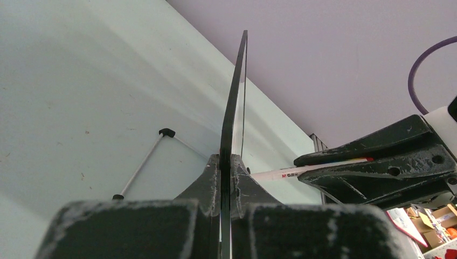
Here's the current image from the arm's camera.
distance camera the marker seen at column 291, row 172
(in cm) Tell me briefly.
Somewhere near 21.6 centimetres.
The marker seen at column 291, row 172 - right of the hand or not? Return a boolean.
True
